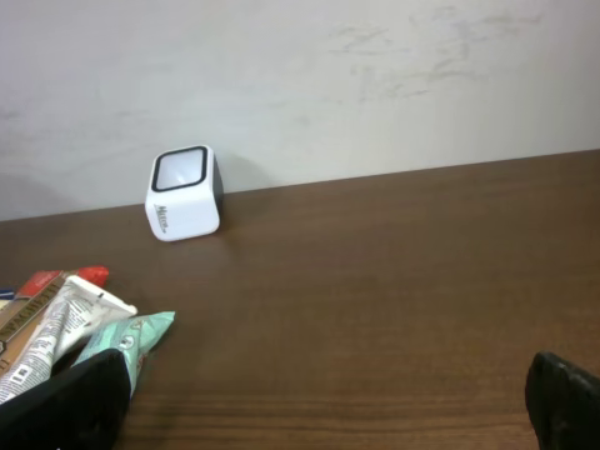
Distance from the claw tips to the teal packet near 133,335 is estimated at 11.1 in.
